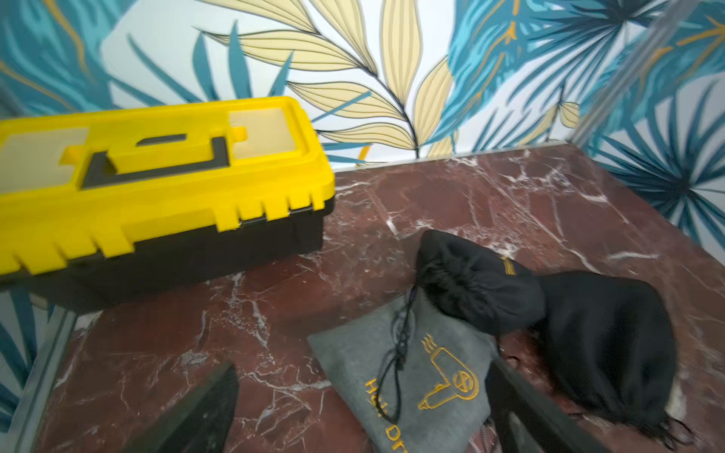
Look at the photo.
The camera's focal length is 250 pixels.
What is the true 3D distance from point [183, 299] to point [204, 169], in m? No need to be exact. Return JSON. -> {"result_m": 0.20}
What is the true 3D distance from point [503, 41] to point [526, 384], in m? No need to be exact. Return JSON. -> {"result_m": 0.62}
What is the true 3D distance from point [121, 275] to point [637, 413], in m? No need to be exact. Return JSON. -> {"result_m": 0.61}
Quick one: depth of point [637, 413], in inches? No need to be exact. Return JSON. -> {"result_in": 11}
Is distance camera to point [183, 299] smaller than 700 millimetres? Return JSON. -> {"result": true}
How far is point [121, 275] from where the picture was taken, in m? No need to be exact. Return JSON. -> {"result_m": 0.29}
